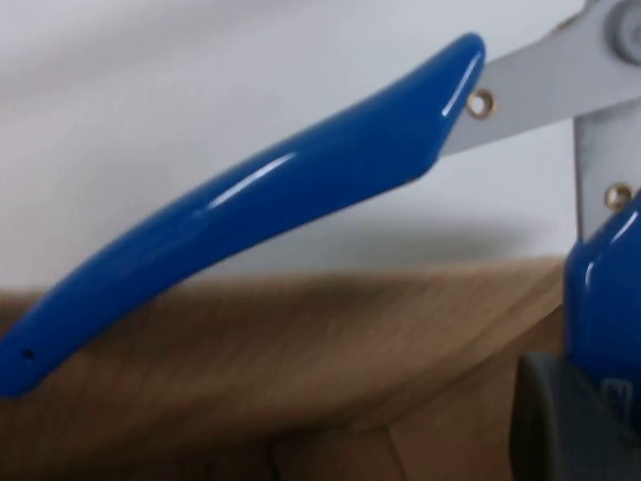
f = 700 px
What's the distance to the spot at pixel (627, 269) from the camera position?

4.2 inches

Which one is more distant from the lens: the spot at pixel (610, 123) or the spot at pixel (327, 66)?

the spot at pixel (327, 66)

Quick one: depth of the spot at pixel (634, 384)?

3.9 inches

distance the spot at pixel (634, 384) and the spot at pixel (573, 394)

0.4 inches

Give the depth of the spot at pixel (621, 249) relative to the camera.

4.2 inches

The spot at pixel (621, 249) and the spot at pixel (327, 66): distance?

9.5 inches

